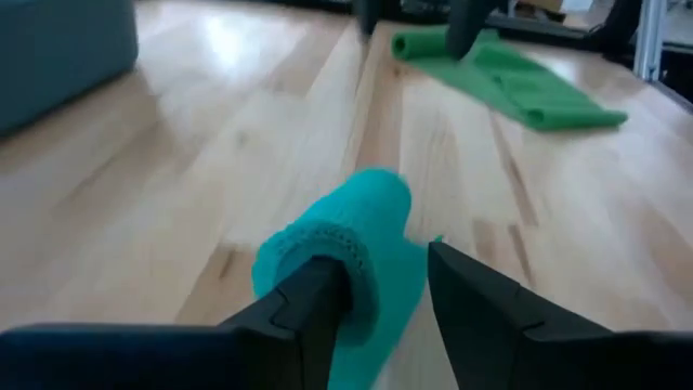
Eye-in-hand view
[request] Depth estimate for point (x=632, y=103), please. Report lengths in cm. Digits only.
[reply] 38.9
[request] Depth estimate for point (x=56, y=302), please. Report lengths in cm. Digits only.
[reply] 14.0
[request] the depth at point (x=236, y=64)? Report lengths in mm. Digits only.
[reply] 355
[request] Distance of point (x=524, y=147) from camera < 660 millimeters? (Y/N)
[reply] Y
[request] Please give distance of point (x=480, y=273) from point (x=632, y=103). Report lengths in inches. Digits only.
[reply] 17.3
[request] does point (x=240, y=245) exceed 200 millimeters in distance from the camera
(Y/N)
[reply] N
